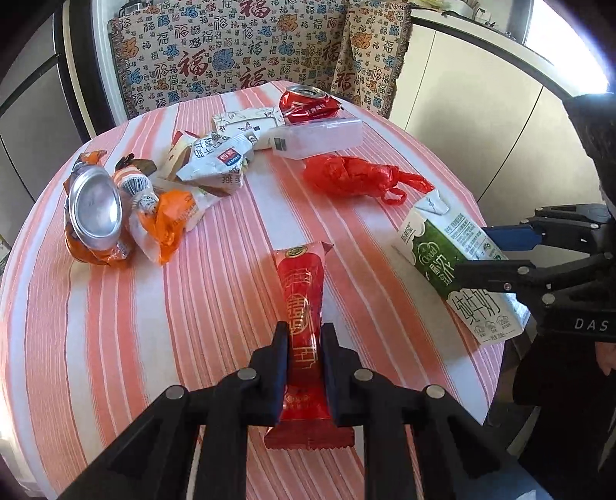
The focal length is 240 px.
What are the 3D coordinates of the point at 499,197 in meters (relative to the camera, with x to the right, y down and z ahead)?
(0.618, -0.215, 0.527)

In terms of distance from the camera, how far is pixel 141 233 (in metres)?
0.128

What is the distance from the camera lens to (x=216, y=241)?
6.70 inches

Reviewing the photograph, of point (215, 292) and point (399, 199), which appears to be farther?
point (399, 199)

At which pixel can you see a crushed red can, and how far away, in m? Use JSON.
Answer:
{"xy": [308, 104], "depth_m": 0.244}

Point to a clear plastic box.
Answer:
[318, 136]

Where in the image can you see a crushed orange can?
[96, 208]

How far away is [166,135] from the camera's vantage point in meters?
0.256

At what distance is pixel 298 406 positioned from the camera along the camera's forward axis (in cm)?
9.1

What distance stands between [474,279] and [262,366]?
0.128 meters

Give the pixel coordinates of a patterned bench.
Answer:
[238, 53]

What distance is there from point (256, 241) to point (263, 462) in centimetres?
15.0

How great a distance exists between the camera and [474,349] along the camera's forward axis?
0.139 meters

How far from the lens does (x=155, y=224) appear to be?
0.122m

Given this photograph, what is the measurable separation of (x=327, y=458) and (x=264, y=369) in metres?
0.077

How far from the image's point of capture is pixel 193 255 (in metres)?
0.162

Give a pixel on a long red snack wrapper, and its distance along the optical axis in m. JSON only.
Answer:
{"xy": [302, 307], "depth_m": 0.115}

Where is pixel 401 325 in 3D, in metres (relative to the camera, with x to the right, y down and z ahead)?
(0.067, 0.041, 0.148)

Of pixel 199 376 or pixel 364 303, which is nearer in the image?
pixel 199 376

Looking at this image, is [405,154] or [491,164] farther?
[491,164]

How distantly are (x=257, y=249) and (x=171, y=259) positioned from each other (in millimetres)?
67

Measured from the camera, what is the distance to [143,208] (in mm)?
125

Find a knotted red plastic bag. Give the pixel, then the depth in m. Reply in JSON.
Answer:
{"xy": [353, 176], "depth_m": 0.181}
